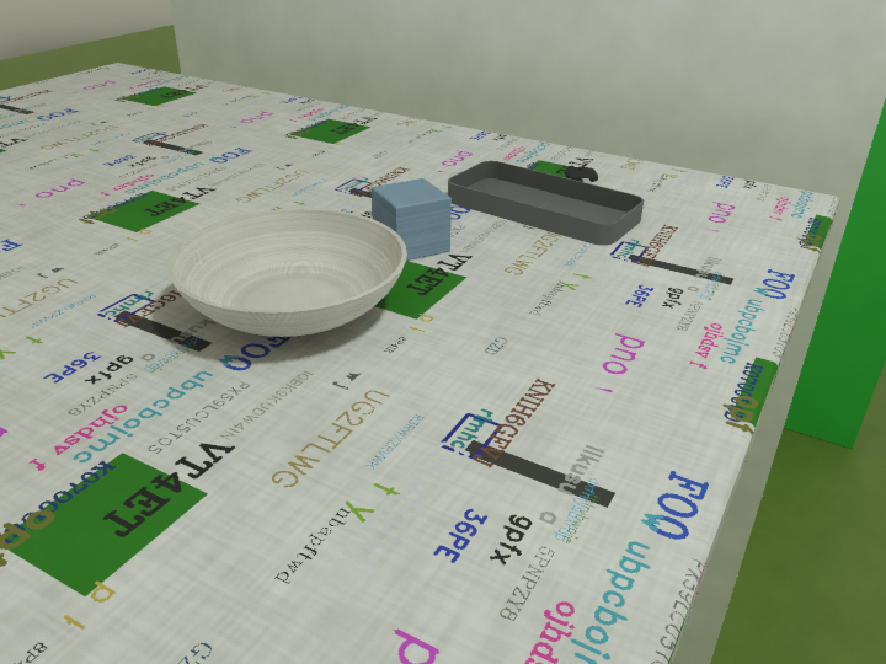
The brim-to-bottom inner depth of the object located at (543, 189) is 1.6 cm.
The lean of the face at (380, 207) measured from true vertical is 0°.
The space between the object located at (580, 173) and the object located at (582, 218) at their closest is 1.7 cm.
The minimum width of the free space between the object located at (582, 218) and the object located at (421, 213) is 5.7 cm.
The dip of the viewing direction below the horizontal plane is 32°.
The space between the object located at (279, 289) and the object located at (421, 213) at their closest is 1.7 cm.
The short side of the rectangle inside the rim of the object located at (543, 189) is 6.7 cm.
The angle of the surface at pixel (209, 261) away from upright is 39°.
